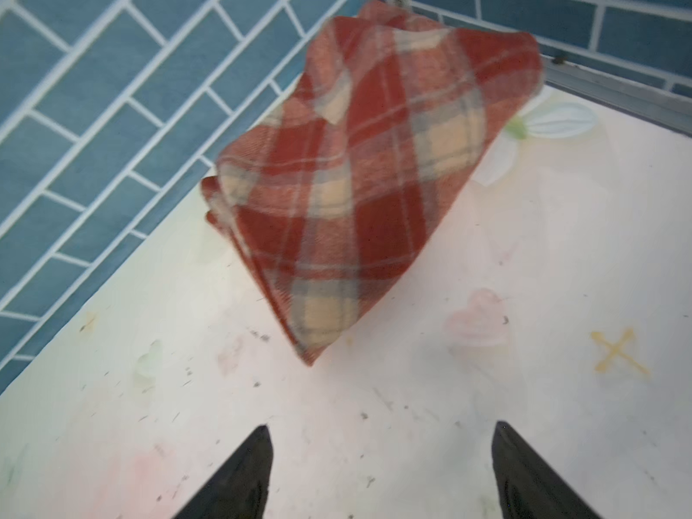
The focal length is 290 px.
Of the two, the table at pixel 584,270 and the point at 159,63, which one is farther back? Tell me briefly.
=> It would be the point at 159,63.
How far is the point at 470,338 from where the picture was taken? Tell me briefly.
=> 16.7 cm, roughly.
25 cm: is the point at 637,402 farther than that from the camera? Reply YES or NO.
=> NO
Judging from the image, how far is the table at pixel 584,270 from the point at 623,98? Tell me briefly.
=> Estimated: 17.3 cm.
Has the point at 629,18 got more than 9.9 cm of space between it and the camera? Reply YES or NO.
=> YES
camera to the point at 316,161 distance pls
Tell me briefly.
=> The camera is 24.7 cm from the point at 316,161.
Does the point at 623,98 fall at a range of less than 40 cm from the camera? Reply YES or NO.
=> YES
